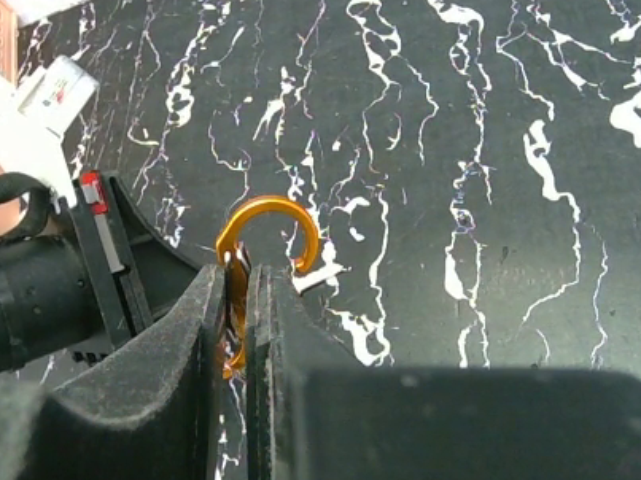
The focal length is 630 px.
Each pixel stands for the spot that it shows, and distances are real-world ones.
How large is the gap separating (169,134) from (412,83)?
0.618 ft

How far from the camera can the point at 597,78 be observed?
1.180 ft

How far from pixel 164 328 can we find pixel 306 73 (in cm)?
36.7

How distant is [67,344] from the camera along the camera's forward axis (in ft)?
0.950

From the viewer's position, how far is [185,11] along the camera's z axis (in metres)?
0.533

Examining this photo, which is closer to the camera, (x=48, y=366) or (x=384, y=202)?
(x=384, y=202)

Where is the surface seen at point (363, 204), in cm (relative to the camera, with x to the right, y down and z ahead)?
(2.5, -2.2, 38.0)

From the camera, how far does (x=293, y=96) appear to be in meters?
0.440

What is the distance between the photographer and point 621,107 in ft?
1.140

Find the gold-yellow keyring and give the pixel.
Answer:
(271, 237)

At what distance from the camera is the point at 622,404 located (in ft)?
0.119

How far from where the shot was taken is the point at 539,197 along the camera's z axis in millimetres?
342

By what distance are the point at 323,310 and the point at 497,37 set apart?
205 mm

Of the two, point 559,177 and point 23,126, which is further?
point 559,177

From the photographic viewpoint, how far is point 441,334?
0.329 meters

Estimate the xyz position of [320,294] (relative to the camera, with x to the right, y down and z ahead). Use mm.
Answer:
(0, 31, 364)

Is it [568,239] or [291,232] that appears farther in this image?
[291,232]

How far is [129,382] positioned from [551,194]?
0.303m
